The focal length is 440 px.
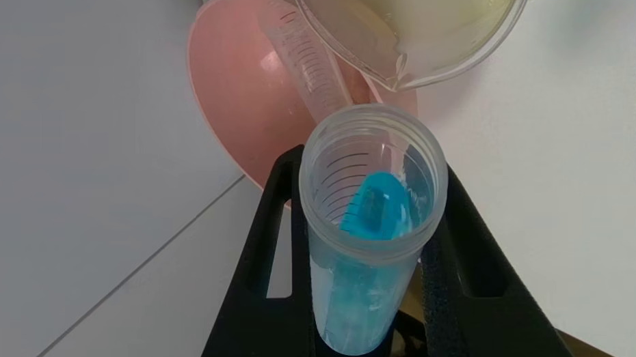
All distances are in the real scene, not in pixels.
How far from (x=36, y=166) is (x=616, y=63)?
33.2 centimetres

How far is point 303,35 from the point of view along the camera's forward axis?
24.4cm

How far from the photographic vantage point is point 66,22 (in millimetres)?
265

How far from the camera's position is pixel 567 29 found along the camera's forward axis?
0.21 m

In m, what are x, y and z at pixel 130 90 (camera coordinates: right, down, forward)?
(-0.135, -0.064, 0.319)

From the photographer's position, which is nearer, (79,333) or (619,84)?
(619,84)

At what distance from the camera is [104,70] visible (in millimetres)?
296

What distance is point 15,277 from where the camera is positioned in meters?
0.29

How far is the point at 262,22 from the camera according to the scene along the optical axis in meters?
0.23

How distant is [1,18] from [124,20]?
7.4cm

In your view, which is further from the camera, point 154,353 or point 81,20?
point 154,353

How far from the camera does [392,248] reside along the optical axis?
9.6 cm

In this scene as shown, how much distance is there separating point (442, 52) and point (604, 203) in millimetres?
171

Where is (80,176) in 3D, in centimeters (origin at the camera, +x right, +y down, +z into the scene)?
(-16.6, -0.1, 31.0)

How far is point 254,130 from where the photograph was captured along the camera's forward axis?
0.32 metres

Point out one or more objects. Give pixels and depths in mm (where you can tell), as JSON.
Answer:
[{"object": "beaker", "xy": [437, 23]}, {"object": "clear graduated tube", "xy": [311, 72]}, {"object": "pink bowl", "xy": [232, 92], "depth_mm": 302}]

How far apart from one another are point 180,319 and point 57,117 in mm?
262

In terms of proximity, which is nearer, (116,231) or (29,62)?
(29,62)
